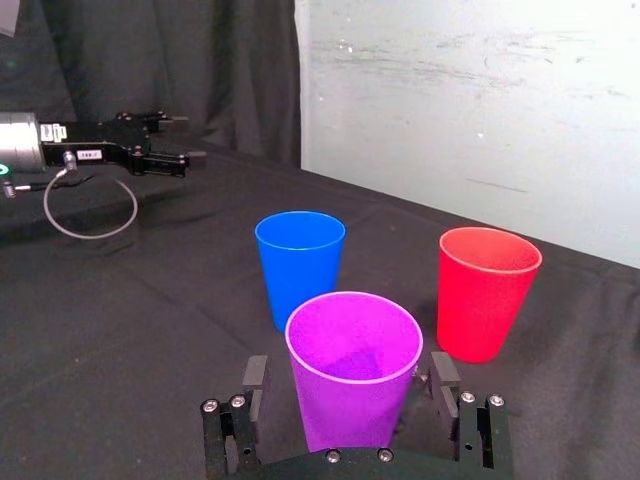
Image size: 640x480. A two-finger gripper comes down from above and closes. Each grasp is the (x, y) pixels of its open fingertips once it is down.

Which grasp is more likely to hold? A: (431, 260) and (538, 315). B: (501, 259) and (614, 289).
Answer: A

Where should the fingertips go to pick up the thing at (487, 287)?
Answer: [[419, 270], [547, 302]]

